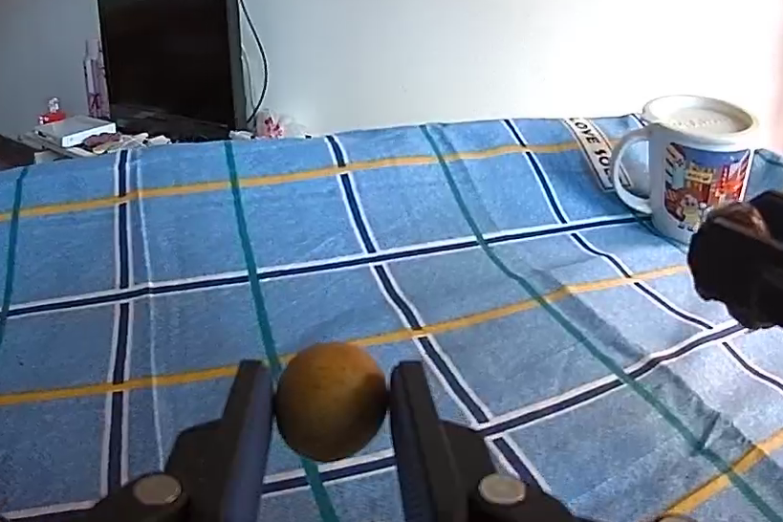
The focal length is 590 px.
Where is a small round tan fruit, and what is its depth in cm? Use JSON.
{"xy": [333, 390], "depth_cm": 11.7}
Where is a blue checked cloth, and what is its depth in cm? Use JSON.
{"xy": [72, 313], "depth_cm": 31.7}
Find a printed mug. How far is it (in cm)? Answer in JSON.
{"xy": [699, 141], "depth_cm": 34.7}
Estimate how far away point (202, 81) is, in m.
1.679
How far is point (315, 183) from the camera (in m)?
0.409
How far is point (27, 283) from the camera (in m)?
0.331
